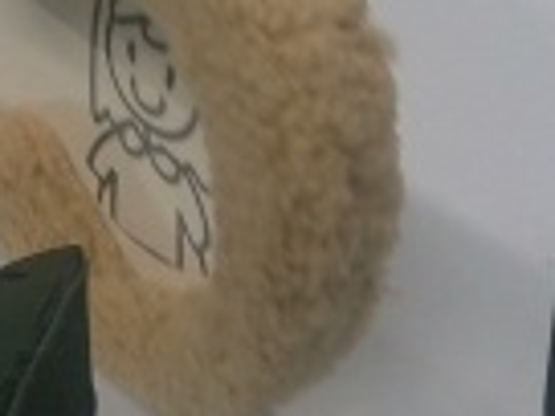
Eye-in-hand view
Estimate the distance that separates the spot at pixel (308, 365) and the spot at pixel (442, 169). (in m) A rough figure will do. I'd say 0.12 m.
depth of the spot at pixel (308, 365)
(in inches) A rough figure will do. That's 6 in.
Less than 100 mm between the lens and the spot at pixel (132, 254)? Nope
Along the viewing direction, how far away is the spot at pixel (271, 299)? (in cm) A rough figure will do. That's 15 cm.
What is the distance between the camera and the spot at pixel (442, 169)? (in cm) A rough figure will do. Close to 27 cm.
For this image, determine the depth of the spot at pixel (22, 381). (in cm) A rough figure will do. Close to 7 cm.
